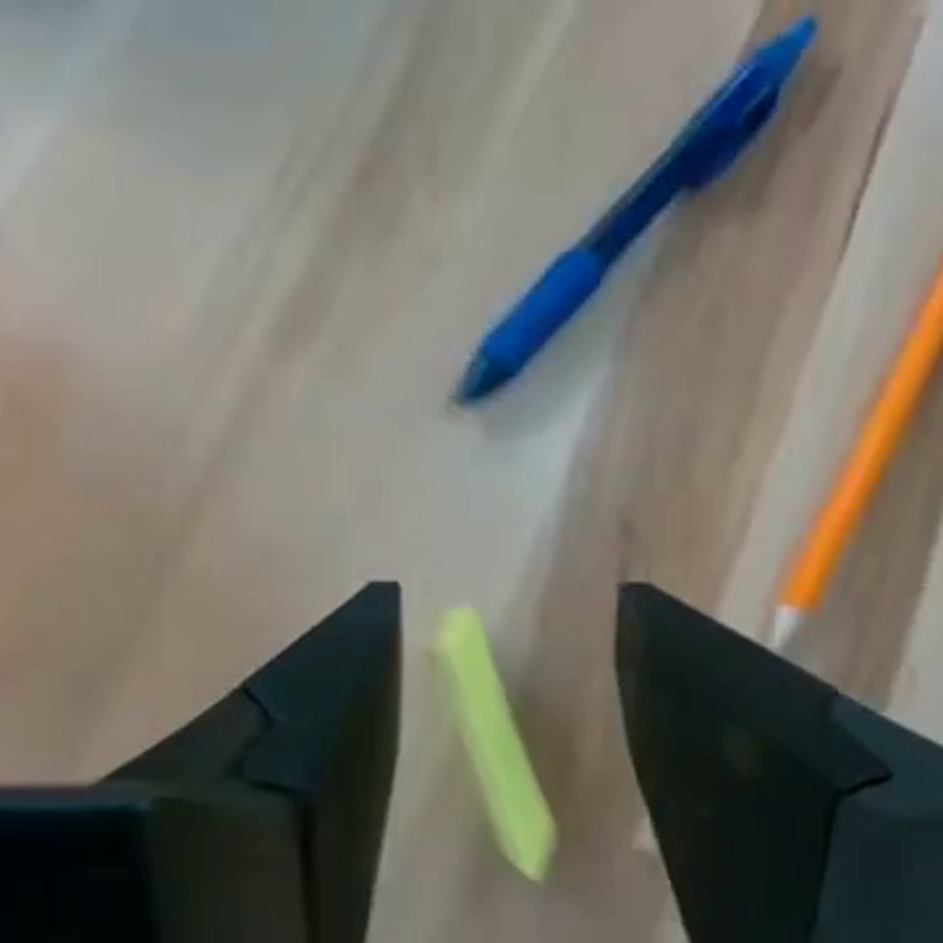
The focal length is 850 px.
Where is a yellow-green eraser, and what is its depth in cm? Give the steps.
Position in the image: (519, 810)
Edges: (447, 615), (542, 876)
Span in the image = √((542 - 447)² + (876 - 615)²) = 278 px
Real span ≈ 5.6 cm
Distance from the camera = focal length · real span / span in the image = 850 · 5.6 / 278 = 17.1 cm
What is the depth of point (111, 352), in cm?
18.2
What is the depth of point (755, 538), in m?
0.196
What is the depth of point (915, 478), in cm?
20.6
